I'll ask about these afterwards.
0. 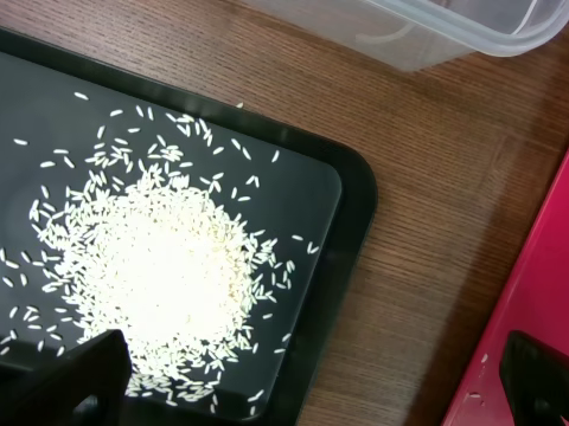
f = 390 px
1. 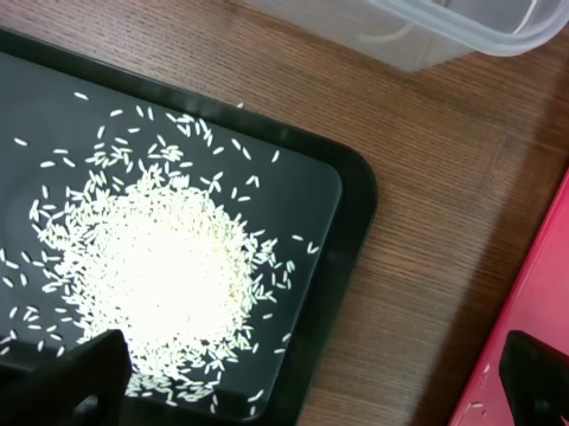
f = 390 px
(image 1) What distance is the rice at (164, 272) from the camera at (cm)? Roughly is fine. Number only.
22
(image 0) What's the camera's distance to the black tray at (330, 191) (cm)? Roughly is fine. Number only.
21
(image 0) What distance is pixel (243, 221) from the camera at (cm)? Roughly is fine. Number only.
21
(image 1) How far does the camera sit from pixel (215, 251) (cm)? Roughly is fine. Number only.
22
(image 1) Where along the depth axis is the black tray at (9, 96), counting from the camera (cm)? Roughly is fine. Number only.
20
